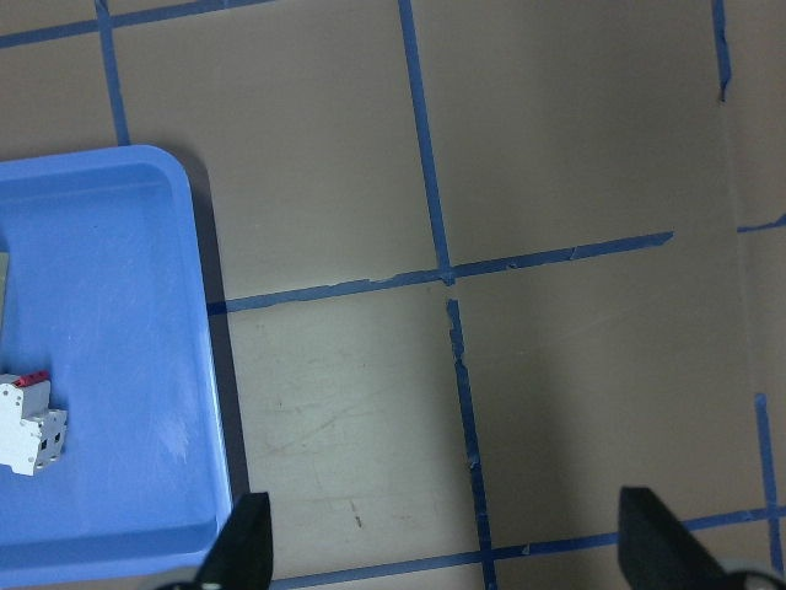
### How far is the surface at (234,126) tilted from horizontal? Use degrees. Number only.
0

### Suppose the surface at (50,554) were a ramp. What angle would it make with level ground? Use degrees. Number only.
59

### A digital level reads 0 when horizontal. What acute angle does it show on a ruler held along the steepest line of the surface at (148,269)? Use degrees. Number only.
0

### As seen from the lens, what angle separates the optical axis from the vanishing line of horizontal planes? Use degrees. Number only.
86

